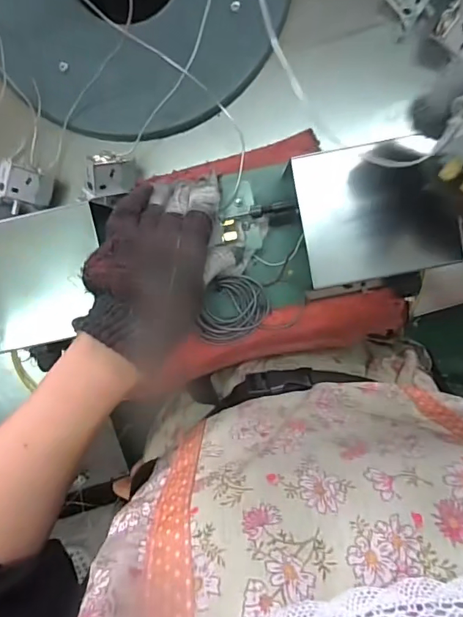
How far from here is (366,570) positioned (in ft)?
0.654

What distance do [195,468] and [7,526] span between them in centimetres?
13.6

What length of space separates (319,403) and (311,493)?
0.089 metres

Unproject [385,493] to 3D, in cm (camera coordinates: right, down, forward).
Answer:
(7.6, 9.2, 22.6)

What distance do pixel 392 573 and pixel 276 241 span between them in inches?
12.41

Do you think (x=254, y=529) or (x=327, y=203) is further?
(x=327, y=203)

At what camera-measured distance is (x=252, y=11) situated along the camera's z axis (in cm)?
43.4

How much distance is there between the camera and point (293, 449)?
0.863 ft

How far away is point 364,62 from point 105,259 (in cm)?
34.4

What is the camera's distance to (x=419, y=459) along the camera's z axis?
240mm

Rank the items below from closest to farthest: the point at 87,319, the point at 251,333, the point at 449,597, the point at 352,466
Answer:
the point at 449,597 < the point at 352,466 < the point at 87,319 < the point at 251,333

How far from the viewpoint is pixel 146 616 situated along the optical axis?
0.641 feet

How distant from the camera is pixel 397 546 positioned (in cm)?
20.3

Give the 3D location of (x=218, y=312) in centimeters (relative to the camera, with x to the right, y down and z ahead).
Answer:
(-1.3, 0.4, 45.9)

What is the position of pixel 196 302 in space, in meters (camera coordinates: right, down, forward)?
(-0.027, -0.005, 0.355)

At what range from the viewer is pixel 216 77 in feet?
1.495

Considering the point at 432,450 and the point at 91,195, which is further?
the point at 91,195

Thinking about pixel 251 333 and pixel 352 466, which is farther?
pixel 251 333

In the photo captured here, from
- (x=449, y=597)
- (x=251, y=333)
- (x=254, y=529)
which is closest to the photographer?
(x=449, y=597)

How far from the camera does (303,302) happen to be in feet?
1.518

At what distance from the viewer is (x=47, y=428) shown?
1.044 ft

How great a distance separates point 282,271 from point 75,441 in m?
0.245

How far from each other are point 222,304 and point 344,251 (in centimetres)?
13.8
